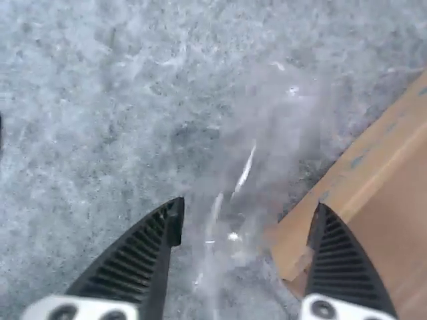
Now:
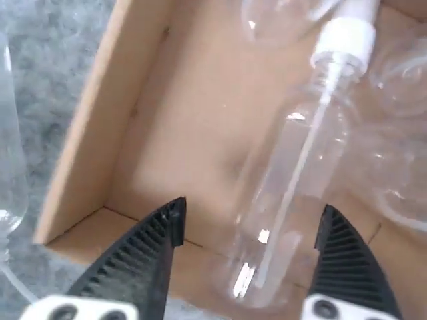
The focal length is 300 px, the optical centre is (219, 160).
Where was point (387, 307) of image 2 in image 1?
on the gripper
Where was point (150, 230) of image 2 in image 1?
on the gripper
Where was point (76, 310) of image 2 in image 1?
on the gripper
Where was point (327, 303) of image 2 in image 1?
on the gripper
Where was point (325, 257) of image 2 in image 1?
on the gripper
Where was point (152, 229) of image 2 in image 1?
on the gripper
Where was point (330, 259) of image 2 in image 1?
on the gripper
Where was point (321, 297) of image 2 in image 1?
on the gripper
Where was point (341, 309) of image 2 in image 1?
on the gripper
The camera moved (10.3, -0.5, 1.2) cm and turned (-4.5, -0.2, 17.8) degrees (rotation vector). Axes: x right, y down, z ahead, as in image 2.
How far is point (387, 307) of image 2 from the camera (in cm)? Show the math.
Same point in image 1: it moves with the camera, so can't triangulate
Estimated depth ≈ 7.7 cm
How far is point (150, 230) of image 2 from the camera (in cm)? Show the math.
Same point in image 1: it moves with the camera, so can't triangulate
Estimated depth ≈ 11.1 cm
